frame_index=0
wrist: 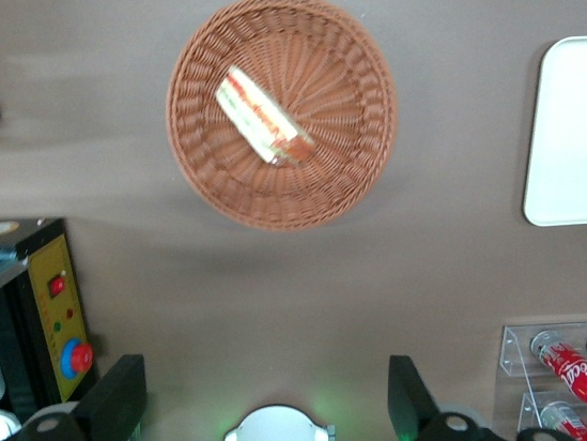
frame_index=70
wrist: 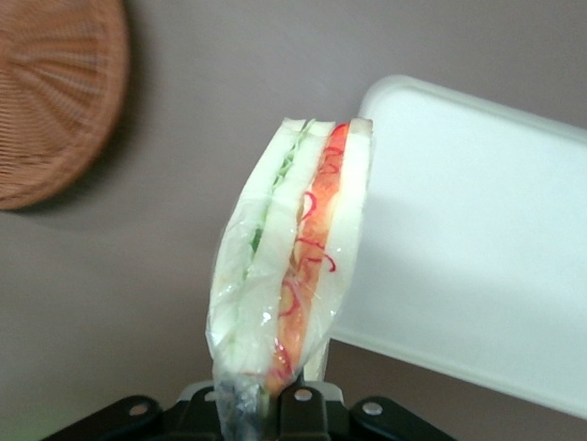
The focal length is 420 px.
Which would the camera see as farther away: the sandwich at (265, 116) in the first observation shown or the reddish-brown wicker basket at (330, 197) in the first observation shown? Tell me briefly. The reddish-brown wicker basket is farther.
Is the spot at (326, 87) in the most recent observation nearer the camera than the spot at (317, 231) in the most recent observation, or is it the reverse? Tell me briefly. It looks like the spot at (317, 231) in the most recent observation is nearer.
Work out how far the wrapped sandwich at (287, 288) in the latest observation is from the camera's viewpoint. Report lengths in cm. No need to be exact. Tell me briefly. The wrapped sandwich at (287, 288) in the latest observation sits about 13 cm away.
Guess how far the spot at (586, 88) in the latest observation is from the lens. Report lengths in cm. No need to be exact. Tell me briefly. It's about 37 cm away.
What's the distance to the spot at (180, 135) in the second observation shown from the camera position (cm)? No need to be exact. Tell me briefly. 42 cm or so.
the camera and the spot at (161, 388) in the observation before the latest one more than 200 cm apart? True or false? False.
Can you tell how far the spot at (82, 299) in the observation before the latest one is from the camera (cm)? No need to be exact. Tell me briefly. The depth is 67 cm.
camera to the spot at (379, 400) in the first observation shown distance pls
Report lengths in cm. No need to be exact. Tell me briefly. The spot at (379, 400) in the first observation shown sits about 74 cm away.
